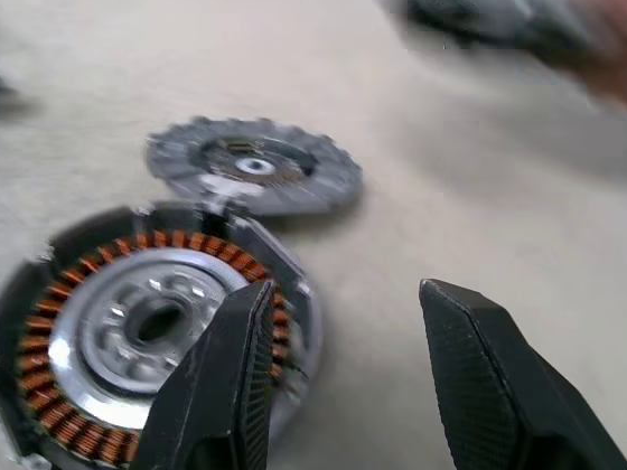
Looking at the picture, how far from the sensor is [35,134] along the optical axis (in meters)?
0.21

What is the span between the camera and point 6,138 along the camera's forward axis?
20.5cm

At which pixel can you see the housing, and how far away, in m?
[143, 336], 0.129 m

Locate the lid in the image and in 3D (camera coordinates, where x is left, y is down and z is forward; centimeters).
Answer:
[252,162], at (2.7, -3.3, 20.0)

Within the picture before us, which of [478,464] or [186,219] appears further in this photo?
[186,219]

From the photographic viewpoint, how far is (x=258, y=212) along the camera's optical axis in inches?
6.28

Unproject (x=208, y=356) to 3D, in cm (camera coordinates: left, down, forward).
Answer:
(1.6, 1.9, 6.7)

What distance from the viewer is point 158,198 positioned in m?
0.19

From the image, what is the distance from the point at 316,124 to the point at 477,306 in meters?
0.19

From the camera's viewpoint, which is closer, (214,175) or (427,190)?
(214,175)

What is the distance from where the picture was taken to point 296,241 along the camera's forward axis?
18.8cm

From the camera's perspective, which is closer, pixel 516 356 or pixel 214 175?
pixel 516 356

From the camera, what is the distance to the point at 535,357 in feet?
0.22

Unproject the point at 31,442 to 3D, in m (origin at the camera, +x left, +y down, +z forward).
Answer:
(0.071, 0.052, 0.106)

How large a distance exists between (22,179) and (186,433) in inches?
7.17

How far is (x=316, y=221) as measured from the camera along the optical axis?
0.20 meters

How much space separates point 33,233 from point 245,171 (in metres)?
0.09

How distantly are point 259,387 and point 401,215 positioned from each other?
0.493 feet

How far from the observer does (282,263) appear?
147 millimetres
